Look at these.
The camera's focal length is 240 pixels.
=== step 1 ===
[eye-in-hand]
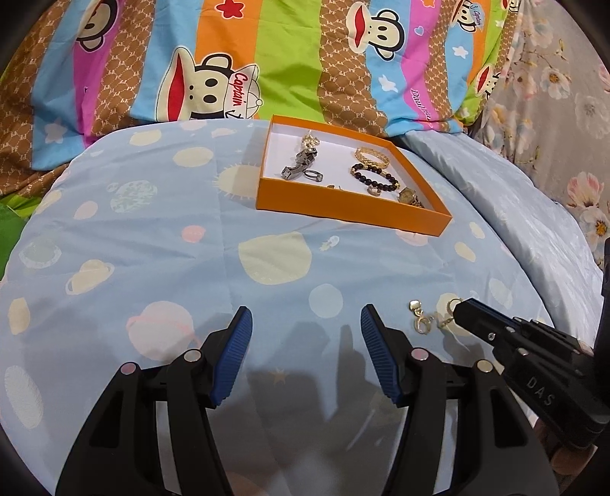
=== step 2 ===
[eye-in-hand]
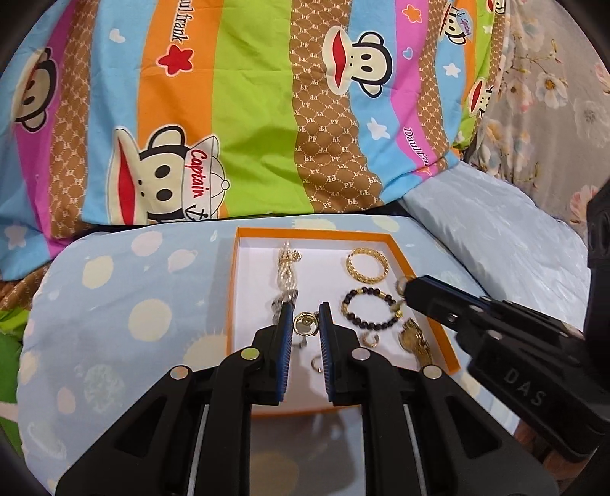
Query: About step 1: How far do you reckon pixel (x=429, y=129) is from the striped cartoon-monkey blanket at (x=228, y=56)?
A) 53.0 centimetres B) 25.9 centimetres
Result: A
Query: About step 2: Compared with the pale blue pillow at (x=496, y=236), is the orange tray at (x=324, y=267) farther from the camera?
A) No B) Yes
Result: A
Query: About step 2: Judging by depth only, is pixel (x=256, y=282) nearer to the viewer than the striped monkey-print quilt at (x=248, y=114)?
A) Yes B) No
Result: A
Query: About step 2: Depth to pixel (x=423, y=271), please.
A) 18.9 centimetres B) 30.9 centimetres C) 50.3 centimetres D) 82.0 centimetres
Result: B
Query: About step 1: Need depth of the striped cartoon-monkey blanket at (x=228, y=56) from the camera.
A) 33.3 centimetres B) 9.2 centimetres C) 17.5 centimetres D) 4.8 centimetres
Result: A
